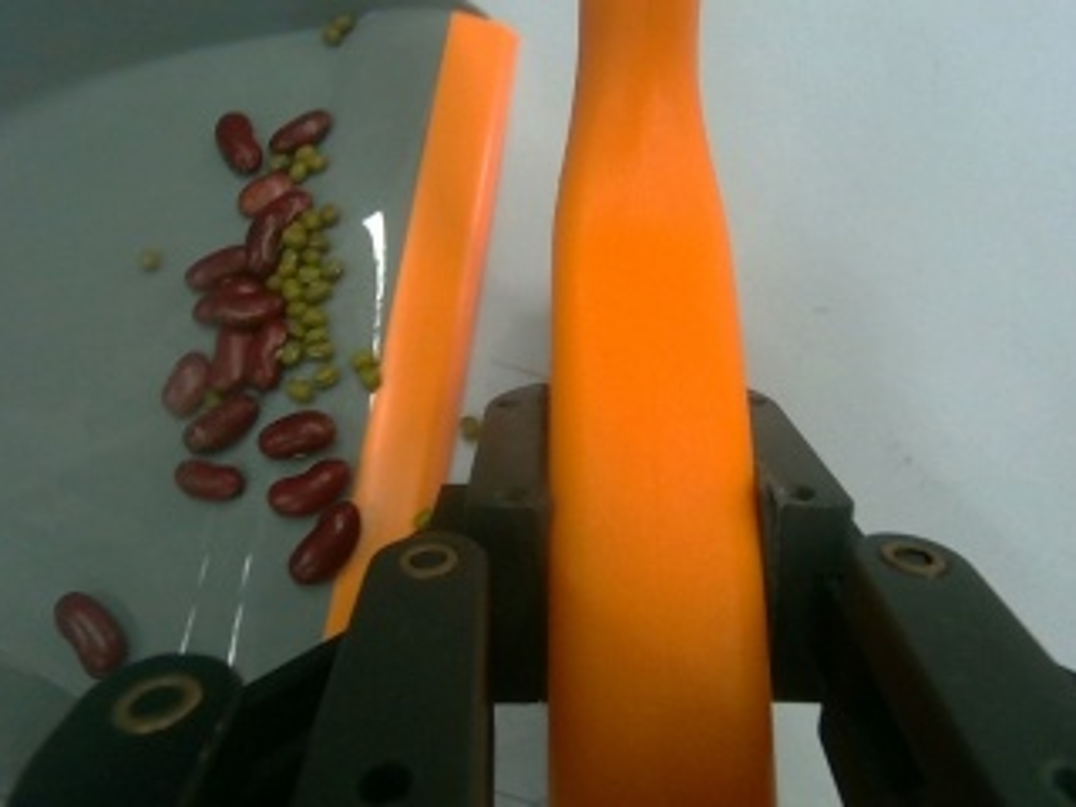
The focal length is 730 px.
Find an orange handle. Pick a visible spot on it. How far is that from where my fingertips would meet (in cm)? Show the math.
Where the fingertips would meet: at (618, 445), depth ~ 11.2 cm
Orange handle: at (657, 677), depth ~ 7.2 cm
Forward = object depth - fingertip depth = 7.2 - 11.2 = -4.0 cm
Right of the fingertips ~ 0.1 cm
Down from the fingertips ~ 2.1 cm
Total distance = sqrt(forward**2 + right**2 + down**2) = sqrt((-4.0)**2 + 0.1**2 + 2.1**2) = 4.5 cm
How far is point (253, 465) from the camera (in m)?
0.15
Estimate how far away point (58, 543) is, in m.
0.15
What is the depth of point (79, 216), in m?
0.17
